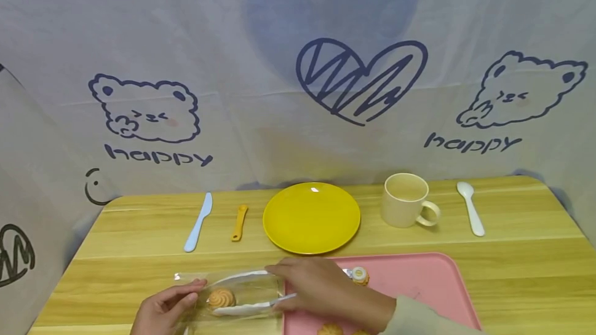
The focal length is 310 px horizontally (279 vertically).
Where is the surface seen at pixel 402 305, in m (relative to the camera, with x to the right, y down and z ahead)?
(0.135, 0.198, 0.381)

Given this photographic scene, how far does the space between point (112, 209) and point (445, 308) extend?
72.7cm

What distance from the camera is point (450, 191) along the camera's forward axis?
66.6 cm

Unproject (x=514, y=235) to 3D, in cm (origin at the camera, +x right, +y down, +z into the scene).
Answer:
(42.1, 14.7, 57.5)

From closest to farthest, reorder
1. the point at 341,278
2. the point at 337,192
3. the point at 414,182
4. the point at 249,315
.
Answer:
the point at 341,278
the point at 249,315
the point at 414,182
the point at 337,192

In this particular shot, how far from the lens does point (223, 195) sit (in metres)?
0.750

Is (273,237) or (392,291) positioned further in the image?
(273,237)

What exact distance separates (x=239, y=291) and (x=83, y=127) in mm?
440

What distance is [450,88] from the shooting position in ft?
1.563

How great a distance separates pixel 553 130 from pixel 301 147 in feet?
1.527

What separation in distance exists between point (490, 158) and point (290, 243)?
1.520 feet

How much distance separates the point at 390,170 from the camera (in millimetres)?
662

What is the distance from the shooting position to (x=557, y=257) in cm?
53.1

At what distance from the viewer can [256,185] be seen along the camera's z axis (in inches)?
28.52

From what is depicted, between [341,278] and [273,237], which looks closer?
[341,278]

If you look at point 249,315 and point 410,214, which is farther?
point 410,214

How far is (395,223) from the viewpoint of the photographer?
2.005 ft

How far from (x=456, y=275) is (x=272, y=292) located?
0.321 meters

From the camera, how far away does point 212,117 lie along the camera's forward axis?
565 millimetres

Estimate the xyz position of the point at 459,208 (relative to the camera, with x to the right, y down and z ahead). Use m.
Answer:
(0.343, 0.096, 0.633)

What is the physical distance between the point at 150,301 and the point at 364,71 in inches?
19.82

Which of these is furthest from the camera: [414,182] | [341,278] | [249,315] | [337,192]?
[337,192]

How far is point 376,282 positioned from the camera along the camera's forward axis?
522 millimetres
